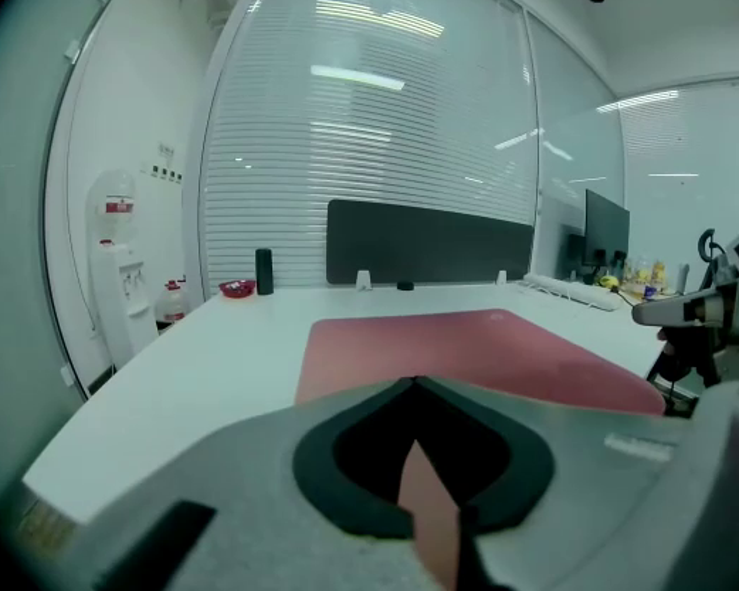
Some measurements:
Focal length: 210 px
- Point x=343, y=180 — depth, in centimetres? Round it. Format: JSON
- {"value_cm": 56}
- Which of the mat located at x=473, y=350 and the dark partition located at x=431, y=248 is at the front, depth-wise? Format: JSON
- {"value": "mat"}
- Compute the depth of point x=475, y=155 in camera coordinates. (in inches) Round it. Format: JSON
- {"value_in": 24}
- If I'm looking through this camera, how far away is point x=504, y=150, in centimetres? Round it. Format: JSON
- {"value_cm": 61}
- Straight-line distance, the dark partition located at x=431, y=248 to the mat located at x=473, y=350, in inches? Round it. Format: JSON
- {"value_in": 16}
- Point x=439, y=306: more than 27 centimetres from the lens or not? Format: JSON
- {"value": true}
